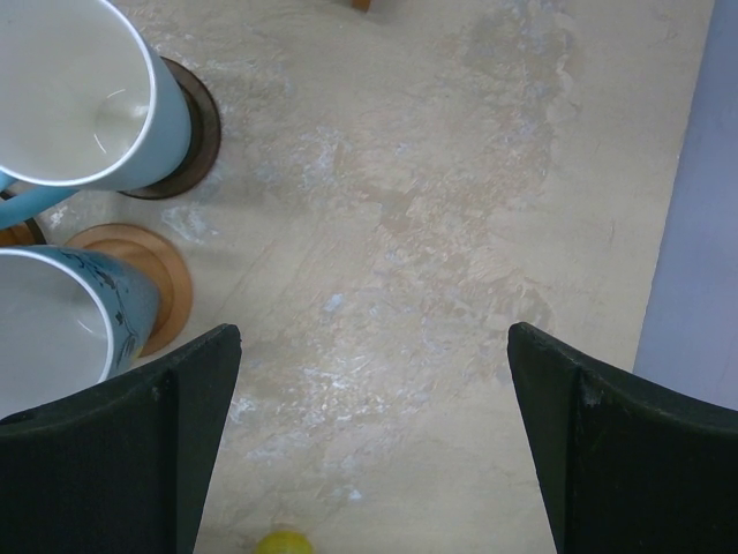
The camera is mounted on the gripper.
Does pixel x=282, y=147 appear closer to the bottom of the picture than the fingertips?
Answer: no
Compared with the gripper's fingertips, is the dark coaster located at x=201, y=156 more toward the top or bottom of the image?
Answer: top
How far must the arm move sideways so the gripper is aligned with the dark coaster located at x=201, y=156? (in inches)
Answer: left: 4.5 in
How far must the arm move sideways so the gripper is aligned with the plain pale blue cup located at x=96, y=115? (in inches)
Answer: left: 6.6 in
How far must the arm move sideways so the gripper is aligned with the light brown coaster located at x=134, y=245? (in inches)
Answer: left: 6.2 in
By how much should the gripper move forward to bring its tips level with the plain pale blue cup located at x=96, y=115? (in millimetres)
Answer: 167 mm
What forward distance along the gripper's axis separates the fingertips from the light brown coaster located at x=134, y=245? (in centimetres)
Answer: 12.3 cm
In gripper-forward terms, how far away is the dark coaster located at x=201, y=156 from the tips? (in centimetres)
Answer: 16.7 cm
